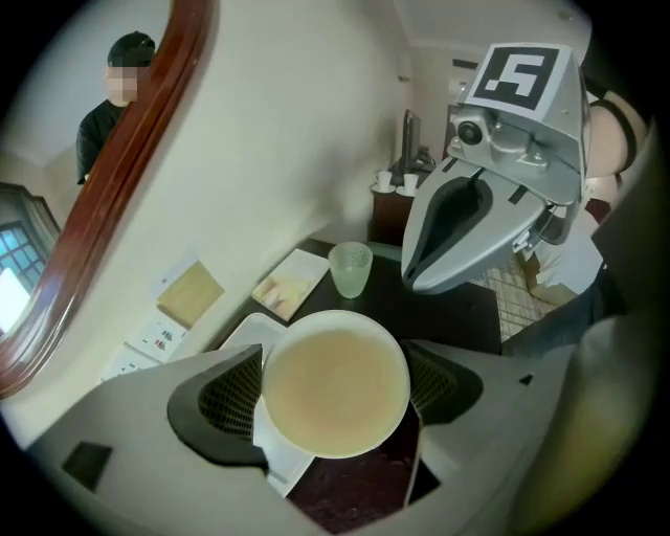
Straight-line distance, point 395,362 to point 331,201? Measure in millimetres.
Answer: 585 mm.
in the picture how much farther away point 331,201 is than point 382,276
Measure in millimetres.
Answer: 223 mm.
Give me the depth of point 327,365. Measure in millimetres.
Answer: 99 mm.
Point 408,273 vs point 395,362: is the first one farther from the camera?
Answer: Yes.
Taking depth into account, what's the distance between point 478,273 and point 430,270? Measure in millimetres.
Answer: 31 mm.
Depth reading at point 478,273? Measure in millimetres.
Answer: 76 mm.
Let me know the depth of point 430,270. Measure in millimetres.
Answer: 94 mm.
